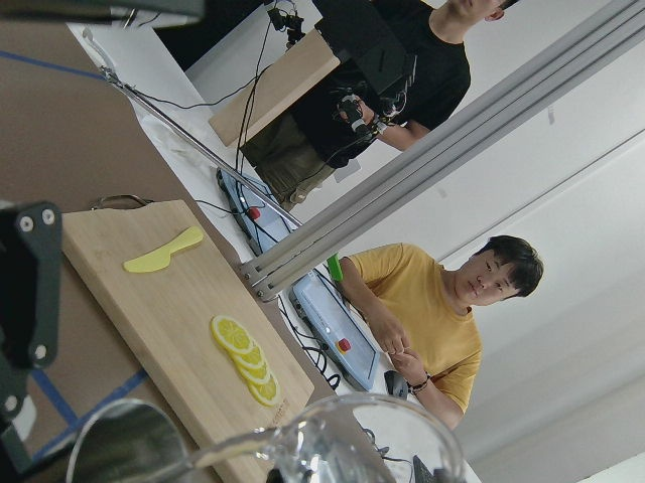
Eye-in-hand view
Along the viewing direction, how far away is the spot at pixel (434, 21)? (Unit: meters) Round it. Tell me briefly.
Relative to the camera, the spot at pixel (434, 21) sits at a depth of 1.6 m.
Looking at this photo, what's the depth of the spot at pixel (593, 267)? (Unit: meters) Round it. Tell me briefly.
In camera coordinates, the spot at pixel (593, 267) has a depth of 2.4 m.
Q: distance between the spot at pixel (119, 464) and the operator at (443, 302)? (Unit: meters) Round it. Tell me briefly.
The straight-line distance between the spot at pixel (119, 464) and the operator at (443, 302) is 1.5 m.
